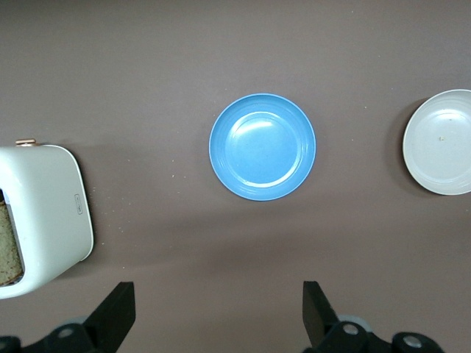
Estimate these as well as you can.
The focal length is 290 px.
Is the width of the blue plate at (262, 139) larger than 20 inches? Return a boolean.

false

Given that the blue plate at (262, 139) won't move, must the toaster go left or right to reach it?

right

